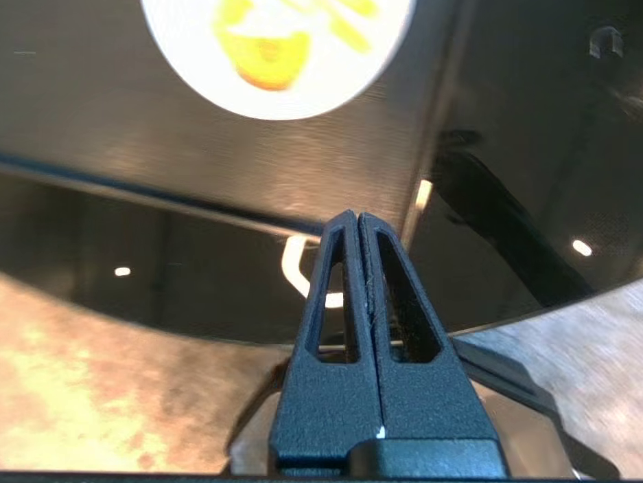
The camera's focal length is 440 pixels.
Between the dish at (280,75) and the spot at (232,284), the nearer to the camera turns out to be the dish at (280,75).
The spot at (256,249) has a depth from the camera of 0.290 meters.
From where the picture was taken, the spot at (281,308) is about 0.303 meters away.
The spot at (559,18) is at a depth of 0.221 meters.
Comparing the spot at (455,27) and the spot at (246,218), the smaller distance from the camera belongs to the spot at (455,27).
